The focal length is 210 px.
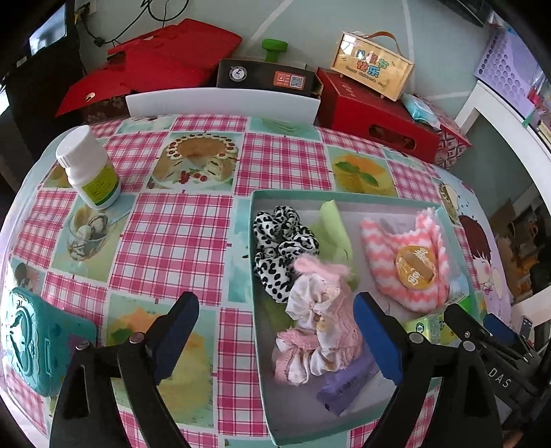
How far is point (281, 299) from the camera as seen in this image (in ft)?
0.485

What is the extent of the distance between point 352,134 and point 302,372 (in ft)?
1.486

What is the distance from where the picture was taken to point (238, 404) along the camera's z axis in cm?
13.6

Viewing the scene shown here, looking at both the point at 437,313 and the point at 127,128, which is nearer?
the point at 437,313

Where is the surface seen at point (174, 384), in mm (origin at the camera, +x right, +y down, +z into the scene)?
(-87, 127, 135)

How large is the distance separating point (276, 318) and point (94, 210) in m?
0.261

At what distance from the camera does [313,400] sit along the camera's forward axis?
0.142 metres

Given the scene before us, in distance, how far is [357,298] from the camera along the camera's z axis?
10.4 centimetres

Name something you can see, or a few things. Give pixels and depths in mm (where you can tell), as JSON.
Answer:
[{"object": "black-and-white leopard-print scrunchie", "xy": [279, 241], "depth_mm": 187}, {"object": "teal embossed tin", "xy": [31, 339]}, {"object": "pale green cloth", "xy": [336, 231], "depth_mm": 204}, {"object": "shallow teal-rimmed white cardboard tray", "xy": [257, 310]}, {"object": "frilly pink-and-white fabric scrunchie", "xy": [319, 327], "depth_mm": 127}, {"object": "flat purple packet", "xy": [348, 386], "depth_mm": 124}]

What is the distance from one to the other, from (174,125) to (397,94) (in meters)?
0.509

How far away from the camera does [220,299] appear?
0.179 m

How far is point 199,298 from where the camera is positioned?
17.6 cm

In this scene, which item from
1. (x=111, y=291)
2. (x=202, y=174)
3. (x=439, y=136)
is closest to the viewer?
(x=111, y=291)

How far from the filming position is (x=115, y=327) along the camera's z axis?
14.6cm

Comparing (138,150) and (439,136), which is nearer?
(138,150)

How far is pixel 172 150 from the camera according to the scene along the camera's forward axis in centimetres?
25.7

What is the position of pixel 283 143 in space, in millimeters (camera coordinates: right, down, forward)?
(13, -138, 290)

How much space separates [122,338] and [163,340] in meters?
0.136
